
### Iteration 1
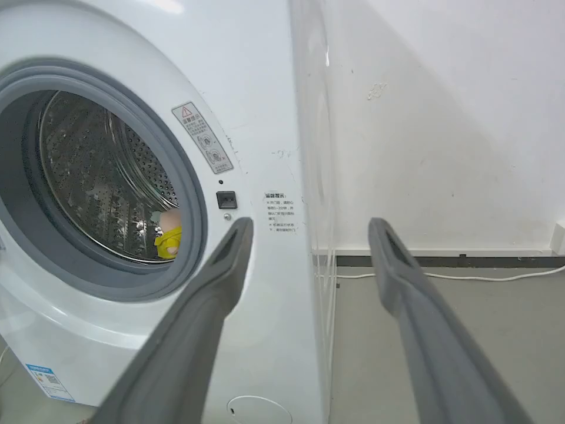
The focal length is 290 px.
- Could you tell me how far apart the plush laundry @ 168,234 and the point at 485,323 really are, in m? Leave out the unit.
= 0.782
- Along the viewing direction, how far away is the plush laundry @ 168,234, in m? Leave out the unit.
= 0.607
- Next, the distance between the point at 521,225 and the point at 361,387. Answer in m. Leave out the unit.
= 0.640
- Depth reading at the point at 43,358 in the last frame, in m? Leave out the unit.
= 0.568
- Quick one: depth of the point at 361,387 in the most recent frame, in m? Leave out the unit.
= 0.601

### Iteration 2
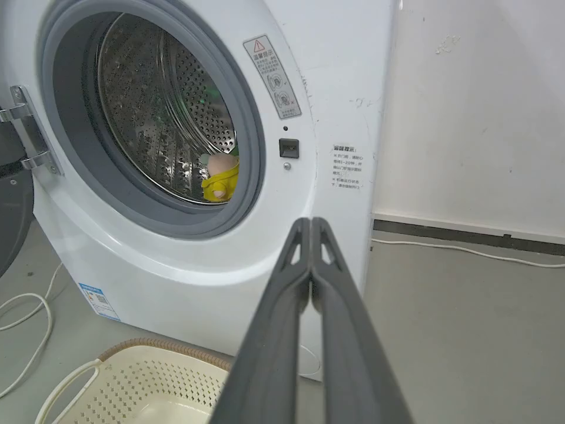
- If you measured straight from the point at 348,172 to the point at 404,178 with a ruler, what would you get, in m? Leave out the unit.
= 0.604
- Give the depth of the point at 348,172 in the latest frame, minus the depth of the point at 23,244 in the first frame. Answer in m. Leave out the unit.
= -0.168
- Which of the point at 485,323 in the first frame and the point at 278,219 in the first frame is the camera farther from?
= point at 485,323 in the first frame
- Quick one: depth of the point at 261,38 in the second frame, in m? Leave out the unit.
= 0.274
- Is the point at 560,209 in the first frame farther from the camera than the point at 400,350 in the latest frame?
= Yes
